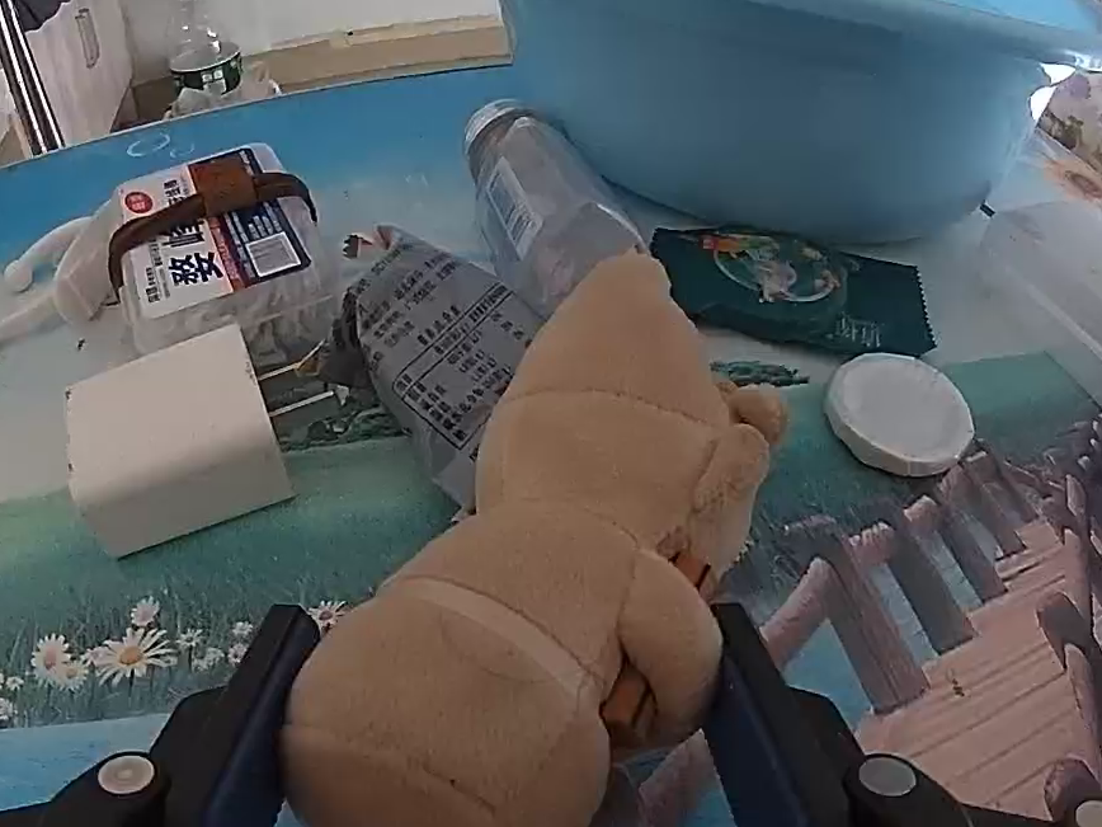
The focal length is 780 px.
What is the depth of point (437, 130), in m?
0.29
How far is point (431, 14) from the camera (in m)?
1.57
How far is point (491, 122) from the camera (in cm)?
23.0
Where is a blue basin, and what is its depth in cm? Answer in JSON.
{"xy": [763, 78], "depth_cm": 17.7}
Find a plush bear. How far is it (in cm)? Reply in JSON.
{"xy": [560, 535], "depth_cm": 10.6}
